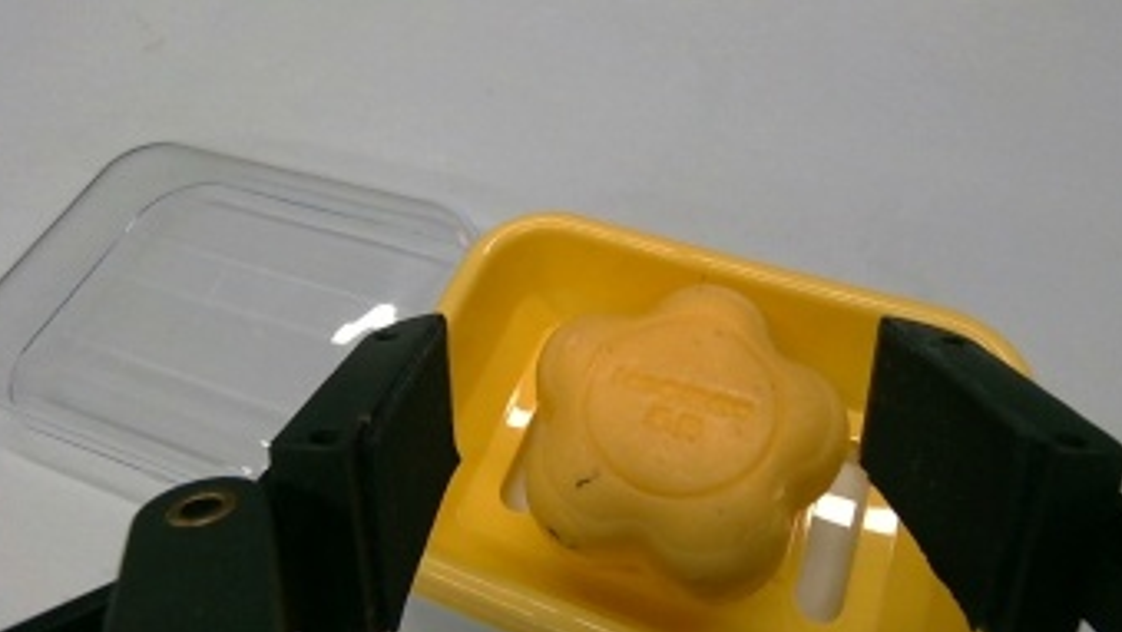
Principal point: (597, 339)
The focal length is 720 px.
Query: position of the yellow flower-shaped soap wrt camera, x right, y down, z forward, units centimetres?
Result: [1.6, 1.7, 13.4]
